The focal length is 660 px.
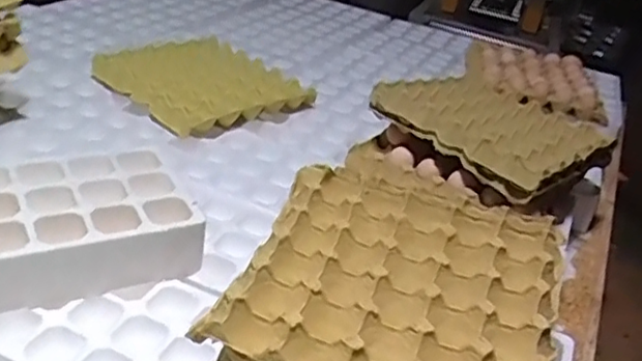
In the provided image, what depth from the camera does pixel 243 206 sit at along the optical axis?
3.101 ft

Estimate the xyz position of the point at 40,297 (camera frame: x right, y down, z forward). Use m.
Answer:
(-0.292, 0.121, 0.690)

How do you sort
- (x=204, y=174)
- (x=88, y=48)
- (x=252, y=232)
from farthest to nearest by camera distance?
(x=88, y=48)
(x=204, y=174)
(x=252, y=232)

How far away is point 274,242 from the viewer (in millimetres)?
625

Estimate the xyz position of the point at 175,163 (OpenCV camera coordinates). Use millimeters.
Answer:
(-223, -26, 1017)

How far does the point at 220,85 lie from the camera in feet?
4.033

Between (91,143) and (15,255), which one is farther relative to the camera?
(91,143)

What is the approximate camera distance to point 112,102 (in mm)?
1192

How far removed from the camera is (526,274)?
0.657m

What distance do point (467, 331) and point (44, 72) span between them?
990 millimetres

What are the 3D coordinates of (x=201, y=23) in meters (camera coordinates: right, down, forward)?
(-0.314, -0.412, 1.742)

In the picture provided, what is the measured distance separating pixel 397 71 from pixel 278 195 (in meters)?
0.807

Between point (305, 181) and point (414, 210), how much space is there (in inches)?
4.97

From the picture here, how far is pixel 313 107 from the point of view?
133.0 centimetres

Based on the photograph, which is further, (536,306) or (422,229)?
(422,229)

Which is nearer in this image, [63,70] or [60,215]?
[60,215]

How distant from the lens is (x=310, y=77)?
1.540m

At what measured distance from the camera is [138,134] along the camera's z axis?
109.7 centimetres

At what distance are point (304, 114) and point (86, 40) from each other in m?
0.551

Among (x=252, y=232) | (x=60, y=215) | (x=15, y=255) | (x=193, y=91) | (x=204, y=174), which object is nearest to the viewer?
(x=15, y=255)

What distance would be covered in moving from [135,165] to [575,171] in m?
0.636

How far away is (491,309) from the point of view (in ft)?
1.941

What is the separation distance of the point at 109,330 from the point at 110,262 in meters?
0.073
